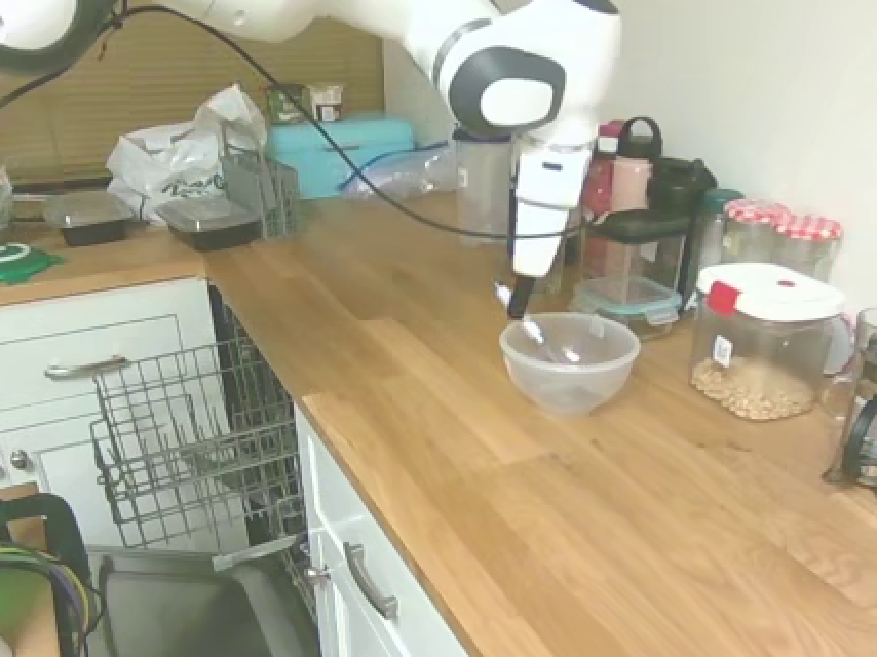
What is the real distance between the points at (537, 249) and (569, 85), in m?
0.156
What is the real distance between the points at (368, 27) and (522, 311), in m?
0.340
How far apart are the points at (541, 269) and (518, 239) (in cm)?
4.2
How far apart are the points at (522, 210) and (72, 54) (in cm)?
42.1
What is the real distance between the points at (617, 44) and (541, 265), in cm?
21.6
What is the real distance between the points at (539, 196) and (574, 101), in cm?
9.2
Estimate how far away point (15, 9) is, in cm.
48.2
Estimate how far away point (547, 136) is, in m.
0.787
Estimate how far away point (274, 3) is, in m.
0.602
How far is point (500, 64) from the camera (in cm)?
70.2
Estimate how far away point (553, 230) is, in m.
0.801
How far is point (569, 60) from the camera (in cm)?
73.0
